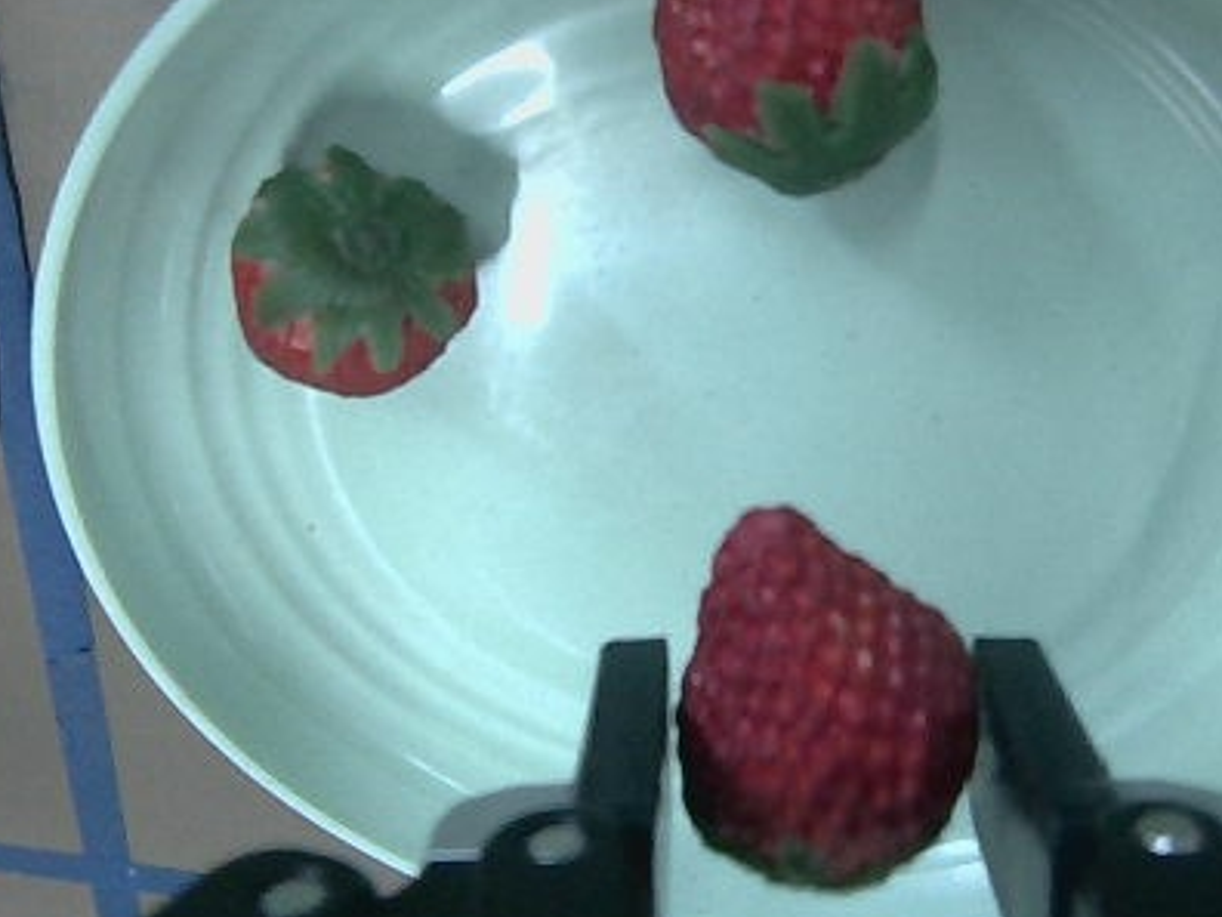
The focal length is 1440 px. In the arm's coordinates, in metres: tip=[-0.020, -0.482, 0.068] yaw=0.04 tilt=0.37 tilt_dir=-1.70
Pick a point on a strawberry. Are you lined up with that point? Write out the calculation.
Strawberry: pixel (831, 696)
Going straight down, the gripper lands at: (826, 716)
Error right in the image ≈ 0.000 m
Error up in the image ≈ 0.021 m
Image right, in the arm's axes = (cos(yaw), sin(yaw)) = (cos(0.04), sin(0.04)) = (0.999, 0.040)
Image up, in the arm's axes = (-sin(yaw), cos(yaw)) = (-0.040, 0.999)
Move = error right · image right + error up · image up = 0.000 · (0.999, 0.040) + 0.021 · (-0.040, 0.999) = (-0.001, 0.021) m
New position = tip + move = (-0.020, -0.482) + (-0.001, 0.021) = (-0.021, -0.461) m
Distance to move = √((-0.001)² + 0.021²) = 0.021 m
Lined up (within 0.02 m)? 0.021 ≥ 0.02, so no
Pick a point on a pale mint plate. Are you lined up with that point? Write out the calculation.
Pale mint plate: pixel (1134, 368)
Going straight down, the gripper lands at: (826, 716)
Error right in the image ≈ 0.042 m
Error up in the image ≈ 0.006 m
Image right, in the arm's axes = (cos(yaw), sin(yaw)) = (cos(0.04), sin(0.04)) = (0.999, 0.040)
Image up, in the arm's axes = (-sin(yaw), cos(yaw)) = (-0.040, 0.999)
Move = error right · image right + error up · image up = 0.042 · (0.999, 0.040) + 0.006 · (-0.040, 0.999) = (0.042, 0.008) m
New position = tip + move = (-0.020, -0.482) + (0.042, 0.008) = (0.022, -0.474) m
Distance to move = √(0.042² + 0.008²) = 0.043 m
Lined up (within 0.02 m)? 0.043 ≥ 0.02, so no
